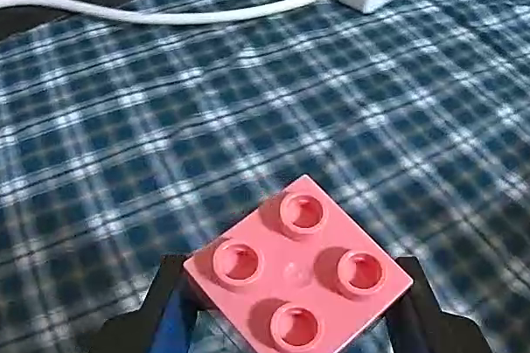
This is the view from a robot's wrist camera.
The span of the pink four-stud brick at (297, 279) from edge to edge is 0.031m.
Seen from the camera, the pink four-stud brick at (297, 279) lies at a depth of 0.098m.
